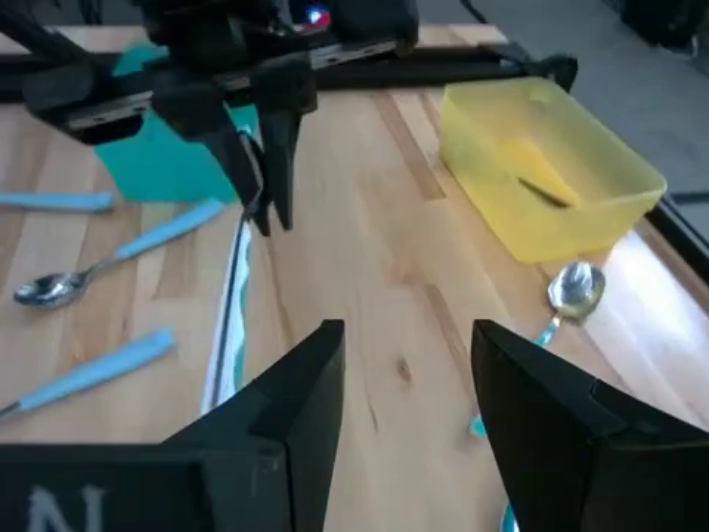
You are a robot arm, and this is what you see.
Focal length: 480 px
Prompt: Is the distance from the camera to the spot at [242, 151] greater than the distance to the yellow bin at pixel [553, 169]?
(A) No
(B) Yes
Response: (A)

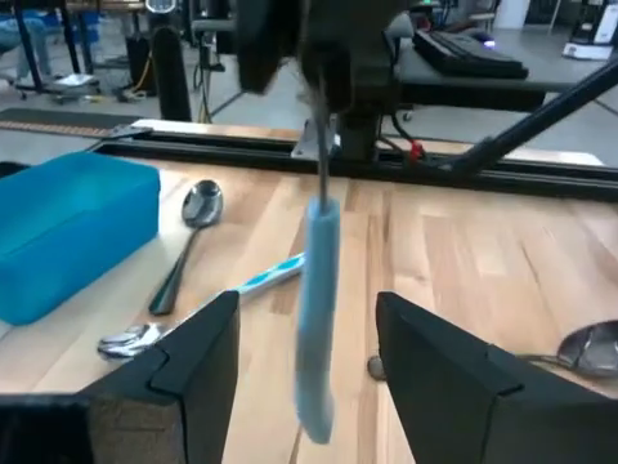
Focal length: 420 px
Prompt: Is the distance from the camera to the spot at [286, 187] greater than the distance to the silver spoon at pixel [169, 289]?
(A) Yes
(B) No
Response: (A)

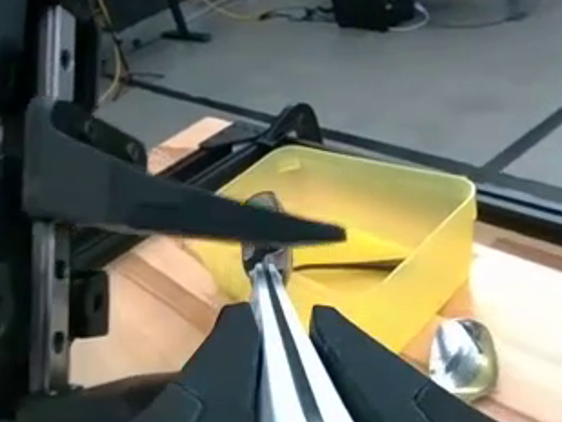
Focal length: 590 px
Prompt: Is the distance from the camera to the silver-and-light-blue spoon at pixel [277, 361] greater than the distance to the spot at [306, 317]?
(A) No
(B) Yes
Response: (A)

